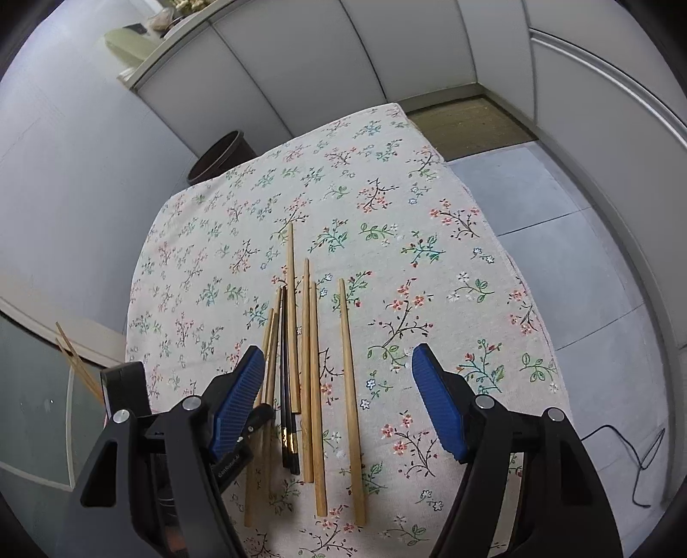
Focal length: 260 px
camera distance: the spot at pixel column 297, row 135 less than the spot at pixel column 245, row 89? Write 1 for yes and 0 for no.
0
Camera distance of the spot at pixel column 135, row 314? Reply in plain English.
The spot at pixel column 135, row 314 sits about 40.6 cm away.
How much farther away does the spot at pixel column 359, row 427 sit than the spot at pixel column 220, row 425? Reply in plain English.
My estimate is 13.2 cm.
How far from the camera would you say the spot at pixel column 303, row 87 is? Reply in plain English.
Maybe 75.7 cm.
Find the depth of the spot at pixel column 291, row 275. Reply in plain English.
I'd say 30.9 cm.
